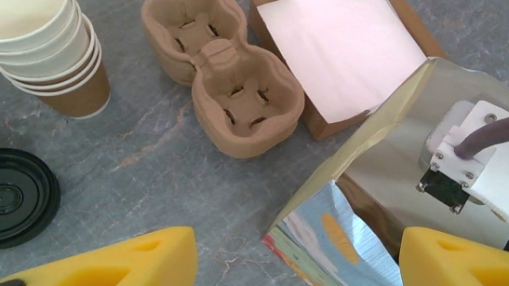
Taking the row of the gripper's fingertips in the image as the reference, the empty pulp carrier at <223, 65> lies above it.
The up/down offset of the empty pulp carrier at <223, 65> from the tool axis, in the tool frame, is 59 mm down.
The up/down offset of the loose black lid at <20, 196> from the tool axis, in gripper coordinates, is 160 mm down.
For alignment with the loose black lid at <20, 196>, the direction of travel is left.
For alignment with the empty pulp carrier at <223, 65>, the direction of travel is left.
